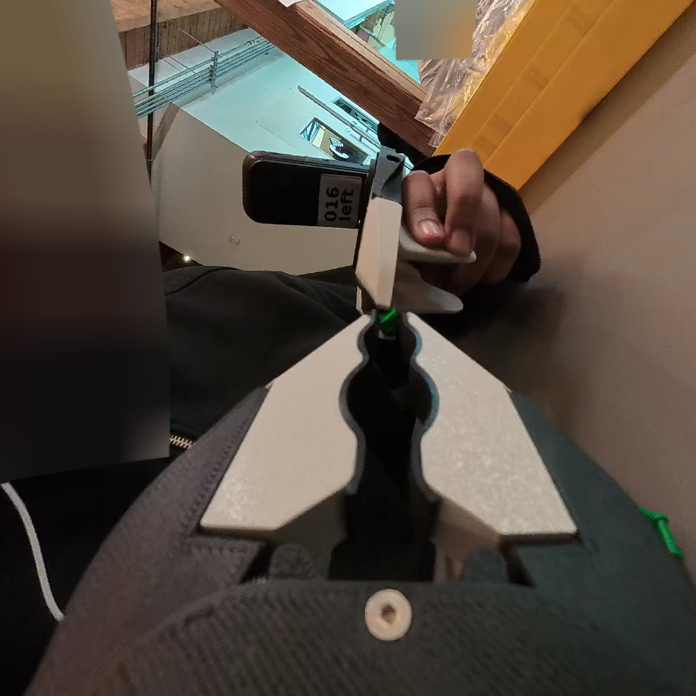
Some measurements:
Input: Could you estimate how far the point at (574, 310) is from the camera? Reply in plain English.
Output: The point at (574, 310) appears at a camera distance of 21.6 centimetres.
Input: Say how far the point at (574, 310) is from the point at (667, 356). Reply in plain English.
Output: Between the point at (574, 310) and the point at (667, 356), the distance is 7.7 centimetres.
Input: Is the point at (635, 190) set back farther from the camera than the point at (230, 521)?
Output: yes
